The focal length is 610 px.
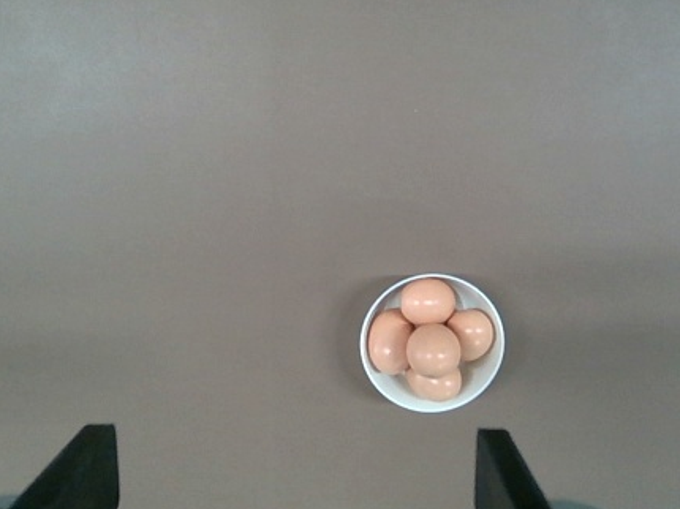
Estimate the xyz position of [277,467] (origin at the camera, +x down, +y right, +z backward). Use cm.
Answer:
(19.8, -5.8, -58.2)

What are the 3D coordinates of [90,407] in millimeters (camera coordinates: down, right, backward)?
(141, -231, -573)

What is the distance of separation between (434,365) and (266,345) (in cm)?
15.7

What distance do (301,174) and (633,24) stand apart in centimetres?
30.7

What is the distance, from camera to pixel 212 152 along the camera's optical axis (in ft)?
1.724

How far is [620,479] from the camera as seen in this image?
1.900 ft

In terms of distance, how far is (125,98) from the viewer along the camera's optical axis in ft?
1.697

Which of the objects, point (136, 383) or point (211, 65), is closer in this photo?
point (211, 65)

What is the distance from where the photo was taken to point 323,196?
532mm

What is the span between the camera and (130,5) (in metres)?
0.502

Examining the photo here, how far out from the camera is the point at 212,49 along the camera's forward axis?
0.508 metres

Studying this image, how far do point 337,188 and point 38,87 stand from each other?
271 mm

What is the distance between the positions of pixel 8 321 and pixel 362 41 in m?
0.404

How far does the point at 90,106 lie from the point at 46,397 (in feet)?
0.889

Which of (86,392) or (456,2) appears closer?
(456,2)

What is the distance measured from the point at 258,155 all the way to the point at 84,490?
16.34 inches

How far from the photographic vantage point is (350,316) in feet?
1.813

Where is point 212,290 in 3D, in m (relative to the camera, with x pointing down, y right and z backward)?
(0.031, -0.114, -0.550)

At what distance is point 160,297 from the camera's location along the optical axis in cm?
55.2

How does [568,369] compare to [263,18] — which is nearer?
[263,18]

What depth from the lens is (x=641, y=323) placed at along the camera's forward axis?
21.65 inches
